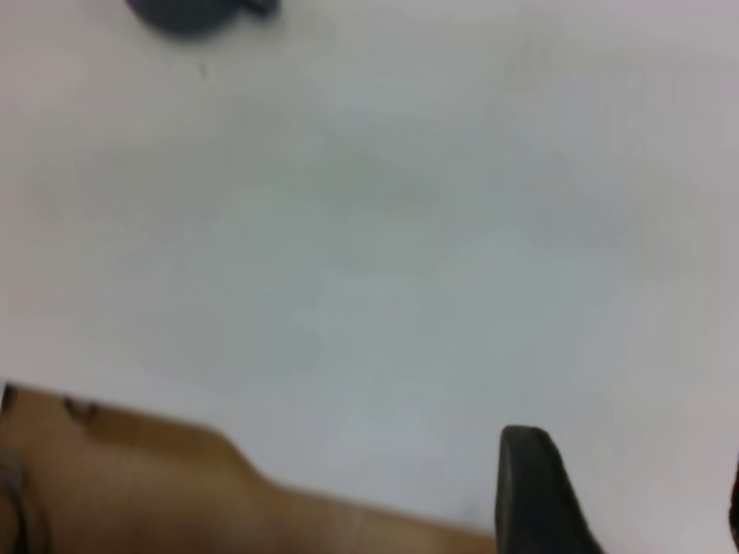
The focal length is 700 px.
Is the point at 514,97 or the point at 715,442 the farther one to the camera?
the point at 514,97

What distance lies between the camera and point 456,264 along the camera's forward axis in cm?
42.1

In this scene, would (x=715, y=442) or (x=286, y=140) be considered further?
(x=286, y=140)

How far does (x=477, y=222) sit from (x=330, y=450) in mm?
161

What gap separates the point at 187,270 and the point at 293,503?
0.496ft

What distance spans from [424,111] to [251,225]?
13.0cm

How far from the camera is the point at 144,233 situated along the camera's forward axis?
17.06 inches

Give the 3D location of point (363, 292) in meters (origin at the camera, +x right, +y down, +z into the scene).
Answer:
(0.000, 0.006, 0.420)

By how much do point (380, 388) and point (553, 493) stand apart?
311 millimetres

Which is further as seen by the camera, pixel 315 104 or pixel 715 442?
pixel 315 104

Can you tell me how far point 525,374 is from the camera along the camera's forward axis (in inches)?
15.95

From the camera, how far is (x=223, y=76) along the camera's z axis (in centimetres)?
45.2

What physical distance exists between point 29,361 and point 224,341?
115 millimetres

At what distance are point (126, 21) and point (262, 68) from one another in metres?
0.097

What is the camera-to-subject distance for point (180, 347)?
1.367ft

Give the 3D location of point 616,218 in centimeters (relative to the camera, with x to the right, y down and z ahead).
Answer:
(15.1, -3.9, 42.4)

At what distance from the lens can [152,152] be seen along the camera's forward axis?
444 millimetres

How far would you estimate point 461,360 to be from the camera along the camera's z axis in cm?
40.9

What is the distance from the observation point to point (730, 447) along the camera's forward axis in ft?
1.289

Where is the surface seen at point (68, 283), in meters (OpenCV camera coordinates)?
(-0.178, 0.000, 0.428)

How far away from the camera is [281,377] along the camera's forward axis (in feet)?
1.346
